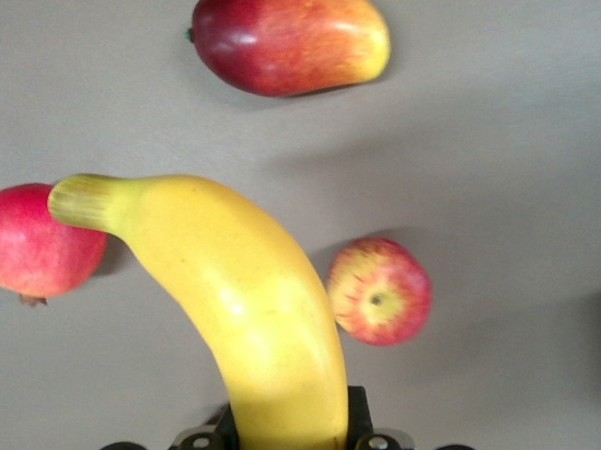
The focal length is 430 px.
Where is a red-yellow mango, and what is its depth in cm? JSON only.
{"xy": [289, 42], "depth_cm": 24.5}
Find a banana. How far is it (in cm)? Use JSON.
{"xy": [257, 312], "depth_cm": 11.6}
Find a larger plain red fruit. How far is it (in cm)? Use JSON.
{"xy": [33, 242], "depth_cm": 26.4}
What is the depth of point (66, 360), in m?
0.362
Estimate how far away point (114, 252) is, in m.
0.335
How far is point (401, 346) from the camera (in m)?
0.353
